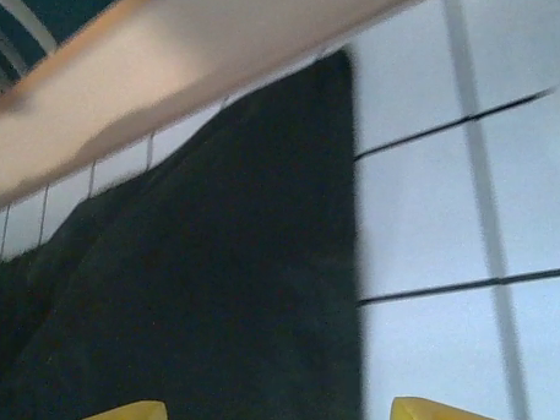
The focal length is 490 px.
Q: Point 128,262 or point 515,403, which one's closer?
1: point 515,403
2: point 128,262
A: 1
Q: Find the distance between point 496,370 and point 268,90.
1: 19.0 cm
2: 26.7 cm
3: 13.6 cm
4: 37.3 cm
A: 2
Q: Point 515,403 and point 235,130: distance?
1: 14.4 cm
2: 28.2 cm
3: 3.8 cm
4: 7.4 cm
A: 2
